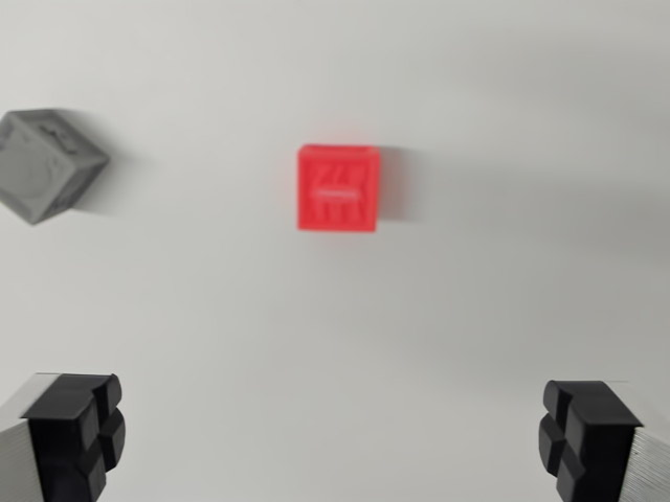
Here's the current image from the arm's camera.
What is the direct line distance between the spot at 461,398 and the spot at 439,428?
A. 3 centimeters
B. 2 centimeters
-> A. 3 centimeters
Distance of the spot at 439,428 from the lens?
A. 103 centimeters
B. 46 centimeters
C. 69 centimeters
-> B. 46 centimeters
When you look at this photo, can you tell me which of the two, the spot at 461,398 or the spot at 21,210, is positioned farther away from the camera that took it?
A. the spot at 461,398
B. the spot at 21,210
-> A. the spot at 461,398
How far from the spot at 21,210 is the spot at 501,178?
A. 53 centimeters
B. 34 centimeters
C. 131 centimeters
D. 84 centimeters
-> B. 34 centimeters
If you measured from the camera, would the spot at 39,103 or the spot at 416,378 be closer?
A. the spot at 416,378
B. the spot at 39,103
-> B. the spot at 39,103
camera to the spot at 534,44 distance pls
A. 54 centimeters
B. 38 centimeters
-> B. 38 centimeters
the depth at the spot at 501,178?
A. 40 centimeters
B. 63 centimeters
-> A. 40 centimeters
